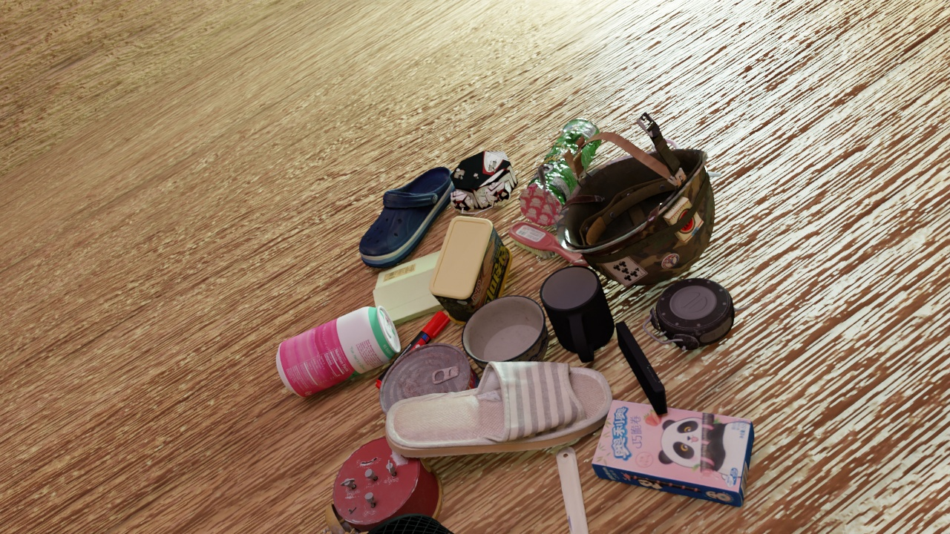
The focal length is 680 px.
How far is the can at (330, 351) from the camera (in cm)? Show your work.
Edge pixels: (279, 375), (395, 327)
Physical span ≈ 18.3 cm
Span in the image = √((395 - 279)² + (375 - 327)²) = 126 px
Distance = focal length · physical span / span in the image = 680 · 18.3 / 126 = 98.8 cm
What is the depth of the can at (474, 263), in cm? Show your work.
Edge pixels: (488, 219), (454, 320)
Physical span ≈ 15.2 cm
Span in the image = √((488 - 454)² + (320 - 219)²) = 107 px
Distance = focal length · physical span / span in the image = 680 · 15.2 / 107 = 96.6 cm
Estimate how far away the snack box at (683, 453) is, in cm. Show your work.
Edge pixels: (601, 432), (749, 463)
Physical span ≈ 16.3 cm
Span in the image = √((749 - 601)² + (463 - 432)²) = 151 px
Distance = focal length · physical span / span in the image = 680 · 16.3 / 151 = 73.4 cm
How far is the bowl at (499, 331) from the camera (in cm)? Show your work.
Edge pixels: (461, 334), (548, 334)
Physical span ≈ 11.5 cm
Span in the image = 548 - 461 = 87 px
Distance = focal length · physical span / span in the image = 680 · 11.5 / 87 = 89.9 cm
